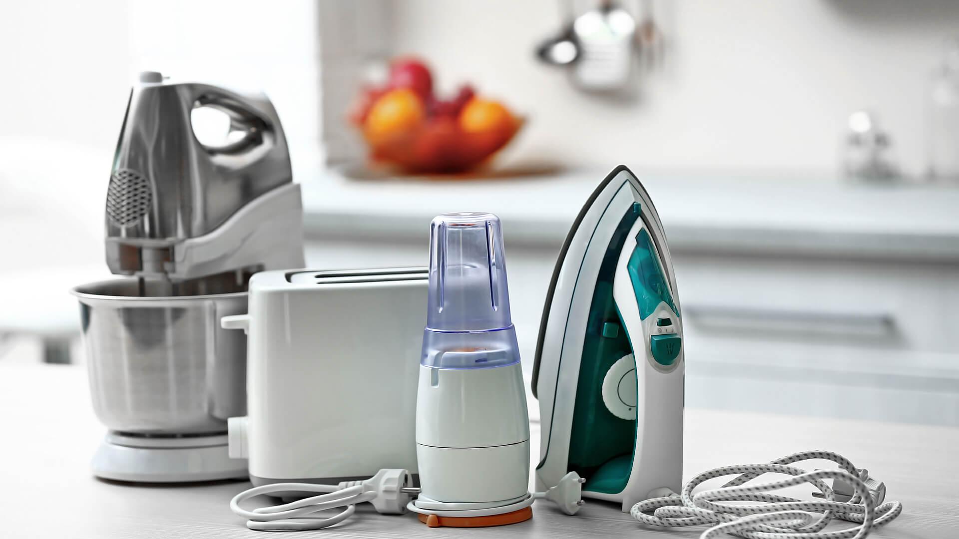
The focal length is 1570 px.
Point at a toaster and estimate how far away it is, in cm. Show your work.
Position in the image: (331, 373)
Endpoints: (294, 480), (363, 269)
Size in the image = sqrt((363 - 294)**2 + (480 - 269)**2) = 222 px
Real size ~ 17.5 cm
Depth = focal length * real size / size in the image = 1570 * 17.5 / 222 = 123.8 cm
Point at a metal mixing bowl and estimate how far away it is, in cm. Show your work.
Position in the image: (164, 355)
Endpoints: (74, 294), (244, 395)
Size in the image = sqrt((244 - 74)**2 + (395 - 294)**2) = 198 px
Real size ~ 16.5 cm
Depth = focal length * real size / size in the image = 1570 * 16.5 / 198 = 130.8 cm
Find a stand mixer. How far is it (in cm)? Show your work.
Position in the image: (182, 279)
Endpoints: (151, 480), (214, 86)
Size in the image = sqrt((214 - 151)**2 + (480 - 86)**2) = 399 px
Real size ~ 33.3 cm
Depth = focal length * real size / size in the image = 1570 * 33.3 / 399 = 131.0 cm
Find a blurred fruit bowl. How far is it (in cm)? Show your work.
Position in the image: (431, 124)
Endpoints: (354, 110), (511, 137)
Size in the image = sqrt((511 - 354)**2 + (137 - 110)**2) = 159 px
Real size ~ 30.1 cm
Depth = focal length * real size / size in the image = 1570 * 30.1 / 159 = 297.2 cm
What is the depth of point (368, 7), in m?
3.267
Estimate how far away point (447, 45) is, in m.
3.265
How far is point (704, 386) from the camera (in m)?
2.376
